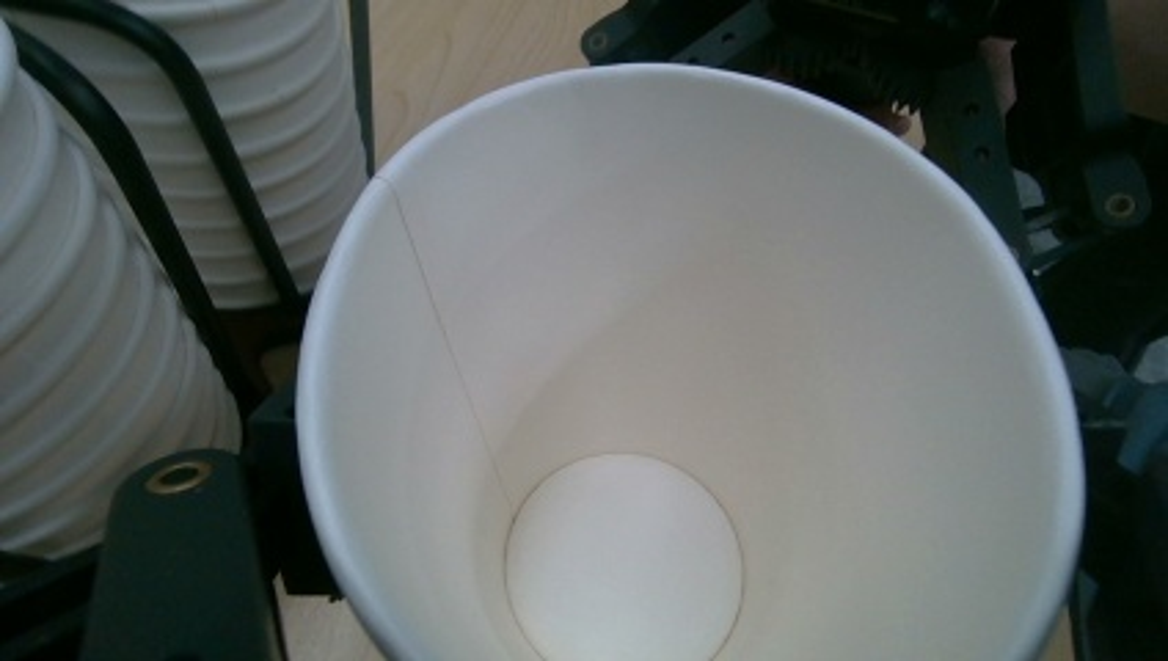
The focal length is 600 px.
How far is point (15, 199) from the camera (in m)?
0.095
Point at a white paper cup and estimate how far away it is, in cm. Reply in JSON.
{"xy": [538, 282], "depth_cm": 9.8}
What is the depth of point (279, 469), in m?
0.071
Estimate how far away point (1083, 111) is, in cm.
12.1
